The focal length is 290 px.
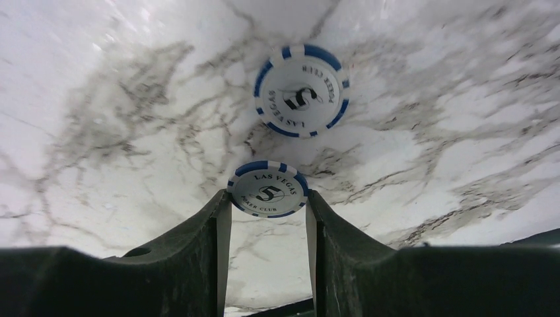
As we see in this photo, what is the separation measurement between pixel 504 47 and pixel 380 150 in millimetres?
64

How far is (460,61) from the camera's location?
0.115m

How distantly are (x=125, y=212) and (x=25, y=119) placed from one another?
0.072 m

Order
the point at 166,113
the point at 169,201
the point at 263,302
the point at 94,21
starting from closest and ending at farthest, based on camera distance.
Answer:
1. the point at 94,21
2. the point at 166,113
3. the point at 169,201
4. the point at 263,302

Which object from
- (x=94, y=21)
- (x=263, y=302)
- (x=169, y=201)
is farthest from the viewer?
(x=263, y=302)

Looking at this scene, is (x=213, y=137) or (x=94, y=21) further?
(x=213, y=137)

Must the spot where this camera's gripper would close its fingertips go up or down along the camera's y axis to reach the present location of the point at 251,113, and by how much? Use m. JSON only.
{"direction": "up", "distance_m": 0.040}

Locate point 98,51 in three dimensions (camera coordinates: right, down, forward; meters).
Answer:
(-0.075, -0.044, 0.116)

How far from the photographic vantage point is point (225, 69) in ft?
0.393

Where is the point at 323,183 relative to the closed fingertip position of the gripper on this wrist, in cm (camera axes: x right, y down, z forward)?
(2.9, -0.6, 1.0)

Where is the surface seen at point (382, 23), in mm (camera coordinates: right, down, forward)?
(38, -51, 107)

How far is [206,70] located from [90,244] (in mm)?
162

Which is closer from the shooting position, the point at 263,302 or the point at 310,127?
the point at 310,127

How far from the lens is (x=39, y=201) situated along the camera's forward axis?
0.568 feet

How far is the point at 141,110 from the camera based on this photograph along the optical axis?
13.3 cm

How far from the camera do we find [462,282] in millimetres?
32

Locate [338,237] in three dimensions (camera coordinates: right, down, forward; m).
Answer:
(0.017, 0.023, 0.084)

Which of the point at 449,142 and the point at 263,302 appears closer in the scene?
the point at 449,142

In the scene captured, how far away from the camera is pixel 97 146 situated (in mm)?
146

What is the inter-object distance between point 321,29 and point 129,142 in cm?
10.7

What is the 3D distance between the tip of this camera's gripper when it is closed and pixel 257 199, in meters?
0.007

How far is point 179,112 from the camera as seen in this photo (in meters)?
0.133

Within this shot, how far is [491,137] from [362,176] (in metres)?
0.064

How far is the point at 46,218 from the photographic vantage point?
0.183 m

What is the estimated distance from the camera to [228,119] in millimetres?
135

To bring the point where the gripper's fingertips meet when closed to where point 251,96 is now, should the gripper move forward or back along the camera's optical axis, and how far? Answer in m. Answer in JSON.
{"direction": "back", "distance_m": 0.022}

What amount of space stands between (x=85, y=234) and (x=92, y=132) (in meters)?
0.093
